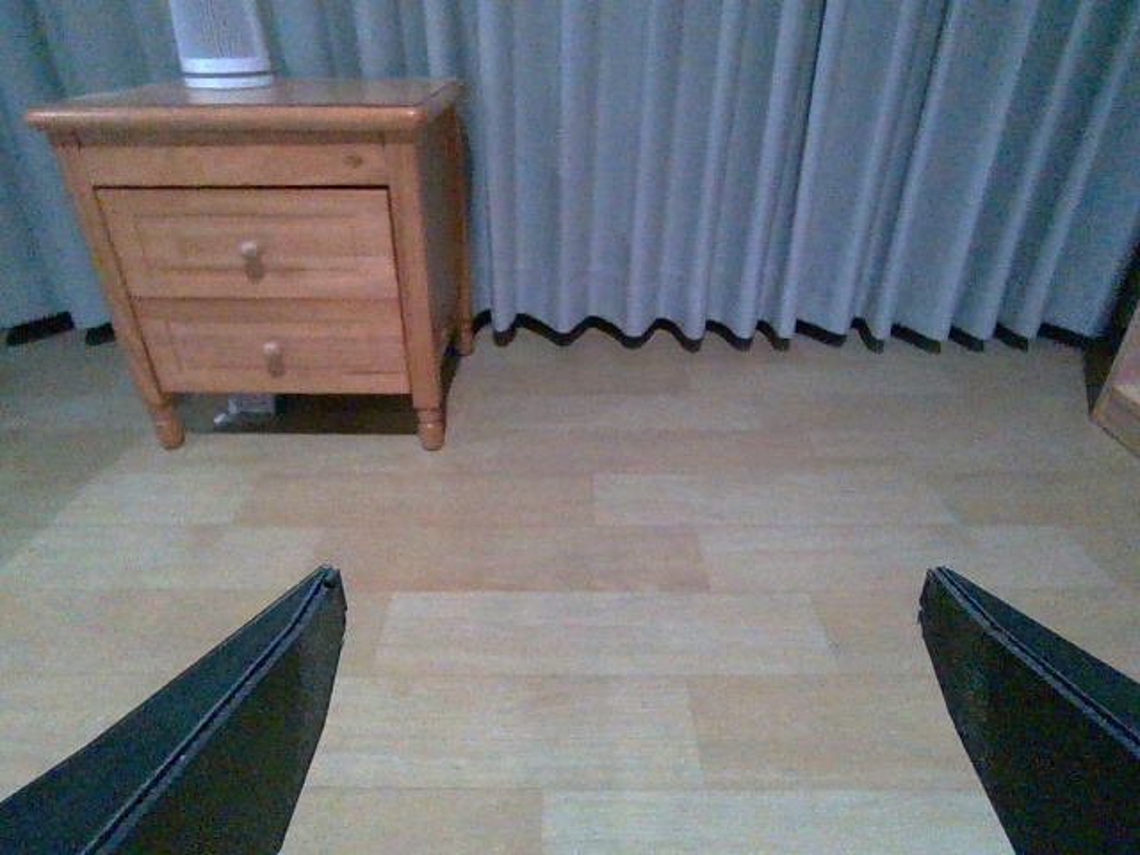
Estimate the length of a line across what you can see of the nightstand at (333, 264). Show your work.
Physical size ≈ 56.4 cm
Endpoints: (99, 271), (468, 261)
Size in the image = √((468 - 99)² + (271 - 261)²) = 369 px
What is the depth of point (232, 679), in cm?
7.6
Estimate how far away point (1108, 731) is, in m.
0.070
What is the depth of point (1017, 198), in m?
1.256
